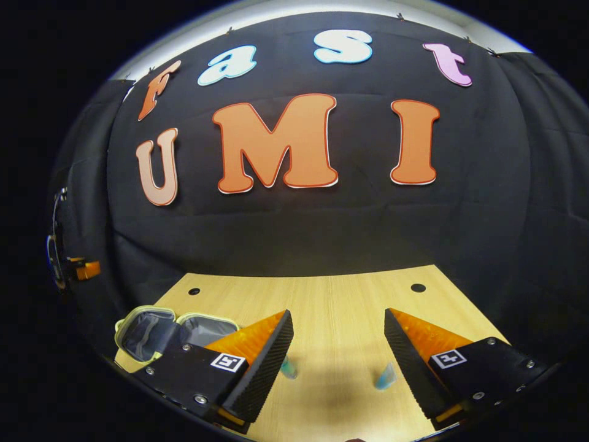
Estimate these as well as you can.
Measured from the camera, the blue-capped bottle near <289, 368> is 33 centimeters away.
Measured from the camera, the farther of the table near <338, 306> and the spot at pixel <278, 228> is the spot at pixel <278, 228>.
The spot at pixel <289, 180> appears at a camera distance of 56 centimeters.
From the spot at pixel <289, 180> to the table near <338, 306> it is 45 centimeters.
